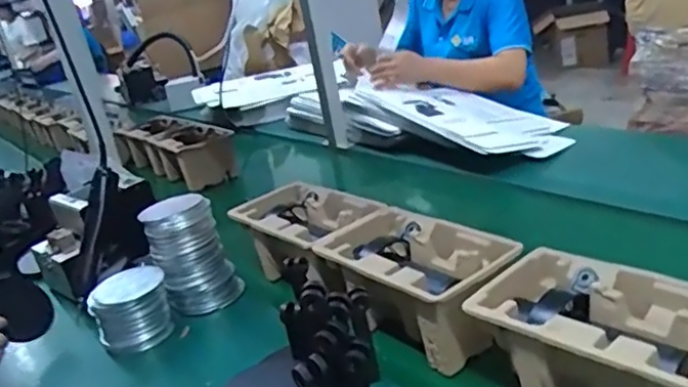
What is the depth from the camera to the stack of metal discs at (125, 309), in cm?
86.6
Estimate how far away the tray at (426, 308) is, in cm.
76.7
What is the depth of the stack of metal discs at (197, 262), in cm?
92.2
